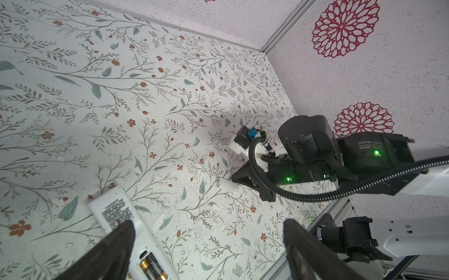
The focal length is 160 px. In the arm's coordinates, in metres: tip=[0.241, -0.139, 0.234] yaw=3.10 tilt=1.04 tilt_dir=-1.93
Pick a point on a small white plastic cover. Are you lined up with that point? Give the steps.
Small white plastic cover: pixel (228, 187)
Spot straight below the gripper: (146, 229)
Error right in the picture ~ 0.180 m
Error up in the picture ~ 0.085 m
Picture right, in the arm's axes = (cos(yaw), sin(yaw)) = (cos(3.10), sin(3.10)) = (-0.999, 0.042)
Picture up, in the arm's axes = (-sin(yaw), cos(yaw)) = (-0.042, -0.999)
Move = error right * picture right + error up * picture up = 0.180 * (-0.999, 0.042) + 0.085 * (-0.042, -0.999) = (-0.183, -0.077) m
New position = tip + move = (0.241, -0.139) + (-0.183, -0.077) = (0.058, -0.216) m
Distance to move = sqrt((-0.183)**2 + (-0.077)**2) = 0.199 m
Lined up (within 0.02 m)? 0.199 >= 0.02, so no
